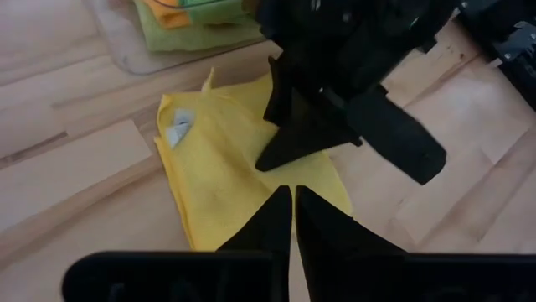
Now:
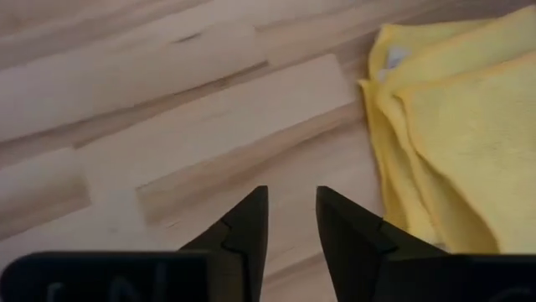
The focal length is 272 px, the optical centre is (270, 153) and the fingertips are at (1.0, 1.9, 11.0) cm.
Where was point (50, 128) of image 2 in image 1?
out of view
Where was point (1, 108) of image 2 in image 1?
out of view
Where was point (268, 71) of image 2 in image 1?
[65, 142]
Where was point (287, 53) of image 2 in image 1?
[86, 123]
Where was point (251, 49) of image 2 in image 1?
[49, 122]
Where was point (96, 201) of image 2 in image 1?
out of view
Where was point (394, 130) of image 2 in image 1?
[178, 179]
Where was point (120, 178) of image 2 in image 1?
out of view
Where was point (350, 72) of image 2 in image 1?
[147, 132]
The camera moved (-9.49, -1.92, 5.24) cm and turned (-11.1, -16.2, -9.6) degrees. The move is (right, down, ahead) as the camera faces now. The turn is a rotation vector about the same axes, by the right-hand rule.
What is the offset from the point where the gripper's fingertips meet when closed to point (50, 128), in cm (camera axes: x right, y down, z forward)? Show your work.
Match in image 1: out of view, so can't triangulate
Depth ≈ 19.2 cm
Right of the camera ≈ -15.7 cm
Down from the camera ≈ -1.8 cm
Offset = (right, down, depth) - fingertips = (-15.7, -1.8, 19.2) - (1.0, 1.9, 11.0) = (-16.7, -3.7, 8.2) cm
Would the fingertips close on that exact spot? no
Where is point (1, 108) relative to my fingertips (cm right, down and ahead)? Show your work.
Match in image 1: out of view, so can't triangulate
Depth ≈ 19.2 cm
Right of the camera ≈ -19.2 cm
Down from the camera ≈ -3.2 cm
Offset = (right, down, depth) - fingertips = (-19.2, -3.2, 19.2) - (1.0, 1.9, 11.0) = (-20.2, -5.1, 8.2) cm
Would the fingertips close on that exact spot? no
